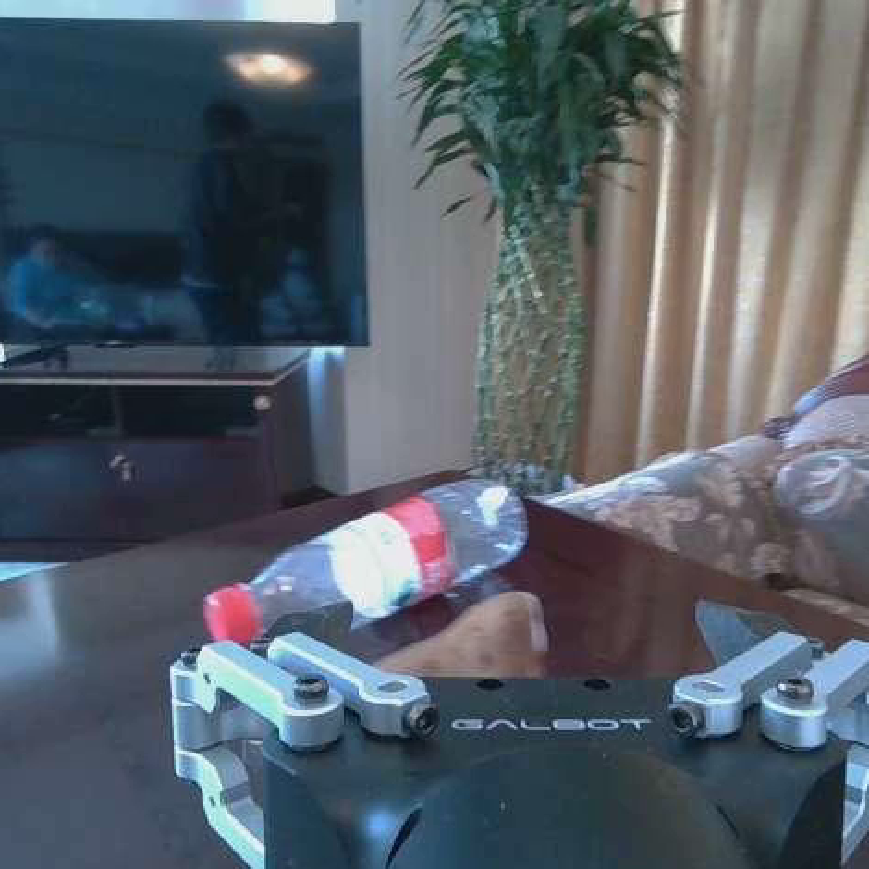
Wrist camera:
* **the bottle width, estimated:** 6 cm.
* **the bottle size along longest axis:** 21 cm.
